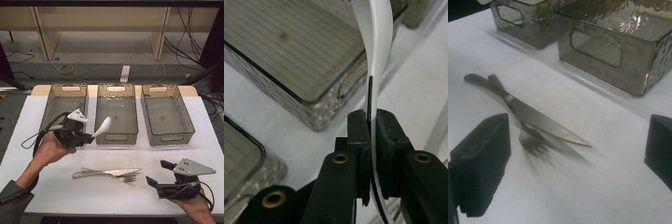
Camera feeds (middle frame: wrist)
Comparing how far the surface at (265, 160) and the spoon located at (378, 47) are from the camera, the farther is the surface at (265, 160).
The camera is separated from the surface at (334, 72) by 26cm.
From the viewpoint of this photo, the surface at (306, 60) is 27cm away.
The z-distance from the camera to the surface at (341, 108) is 23cm.
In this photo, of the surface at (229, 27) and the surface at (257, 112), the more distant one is the surface at (229, 27).
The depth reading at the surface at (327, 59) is 27cm.
